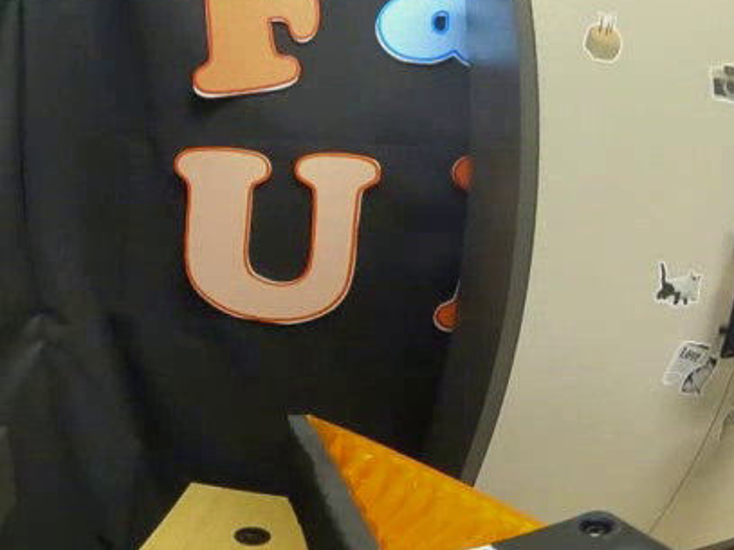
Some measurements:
**Question:** How far back from the lens is pixel (x=312, y=80)? No need to be exact.
**Answer:** I'd say 0.92 m.

**Question:** Camera distance of pixel (x=597, y=330)? No need to be exact.
**Answer:** 0.52 m from the camera.

**Question:** So how far away from us is pixel (x=114, y=541) in this picture? No need to be exact.
**Answer:** I'd estimate 1.09 m.

**Question:** distance camera pixel (x=453, y=399)
No need to be exact.
**Answer:** I'd estimate 0.75 m.

**Question:** Which lies at a shorter distance from the camera: pixel (x=556, y=197) or pixel (x=193, y=265)?
**Answer:** Pixel (x=556, y=197) is closer.

**Question:** How much is the distance from pixel (x=453, y=399) to pixel (x=556, y=197)? No need to be exact.
**Answer:** Close to 0.36 m.

**Question:** depth of pixel (x=240, y=522)
No need to be exact.
**Answer:** Its depth is about 0.98 m.

**Question:** Now find how far pixel (x=114, y=541) is from pixel (x=597, y=330). No need to be exact.
**Answer:** About 1.10 m apart.

